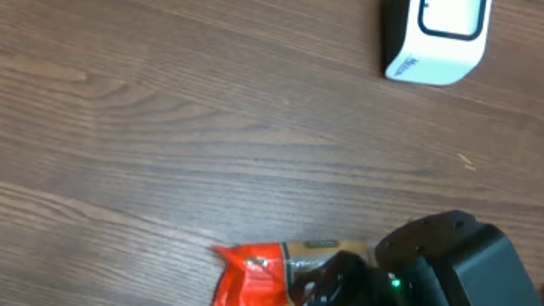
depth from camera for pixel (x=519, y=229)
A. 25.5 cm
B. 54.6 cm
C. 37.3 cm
B. 54.6 cm
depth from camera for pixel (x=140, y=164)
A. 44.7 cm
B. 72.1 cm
A. 44.7 cm
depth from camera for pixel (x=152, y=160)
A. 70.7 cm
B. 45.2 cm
B. 45.2 cm
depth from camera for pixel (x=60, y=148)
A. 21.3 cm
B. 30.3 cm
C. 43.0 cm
C. 43.0 cm
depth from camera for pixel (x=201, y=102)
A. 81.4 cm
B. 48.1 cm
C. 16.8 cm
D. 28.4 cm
B. 48.1 cm
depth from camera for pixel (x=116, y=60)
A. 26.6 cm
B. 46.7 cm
B. 46.7 cm
